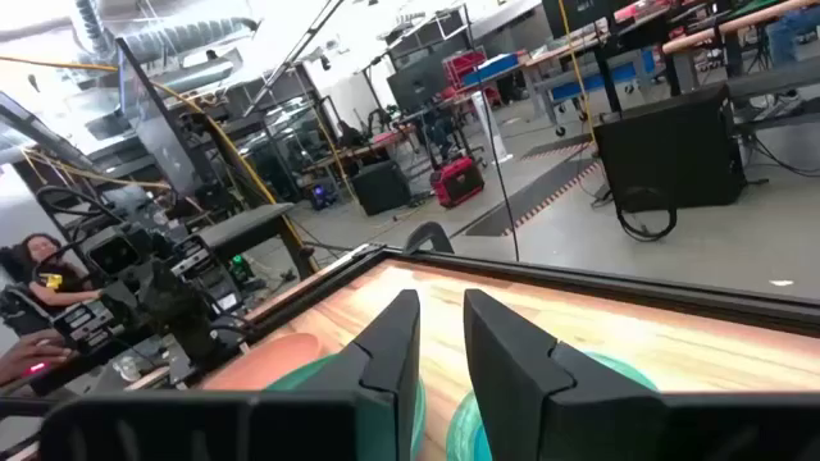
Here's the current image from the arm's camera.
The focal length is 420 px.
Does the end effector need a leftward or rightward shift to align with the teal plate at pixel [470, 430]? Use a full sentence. For alignment with the teal plate at pixel [470, 430], the direction of travel is right.
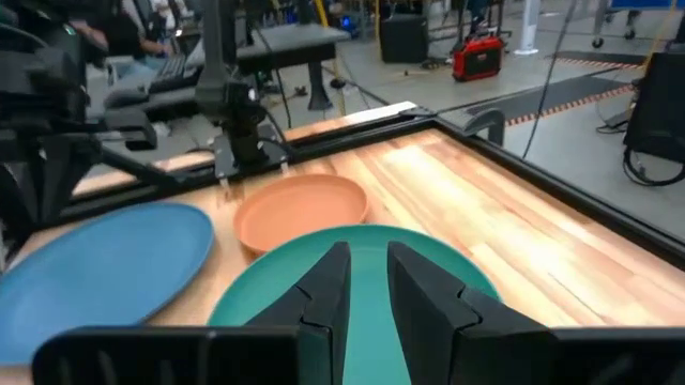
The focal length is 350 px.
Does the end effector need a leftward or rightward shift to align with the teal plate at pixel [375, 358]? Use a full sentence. For alignment with the teal plate at pixel [375, 358], the direction of travel is right.
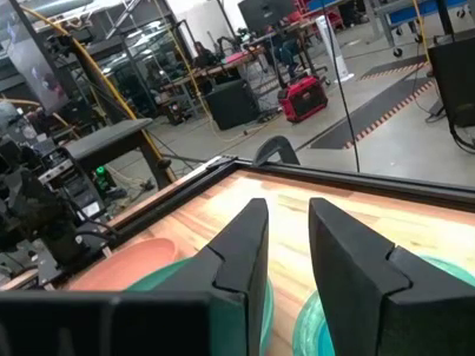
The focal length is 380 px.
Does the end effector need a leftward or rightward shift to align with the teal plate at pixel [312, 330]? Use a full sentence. For alignment with the teal plate at pixel [312, 330], the direction of travel is right.
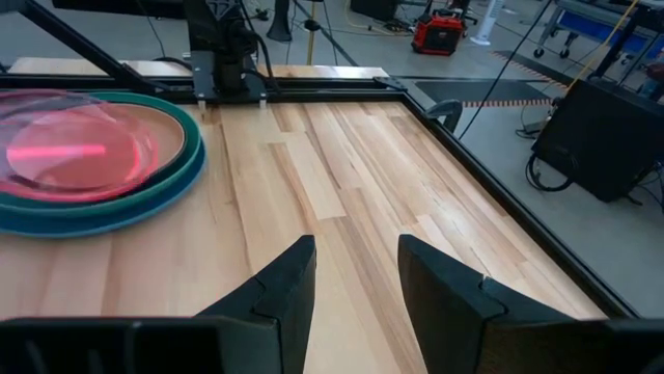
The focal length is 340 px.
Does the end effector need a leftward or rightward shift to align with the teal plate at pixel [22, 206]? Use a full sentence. For alignment with the teal plate at pixel [22, 206], the direction of travel is left.
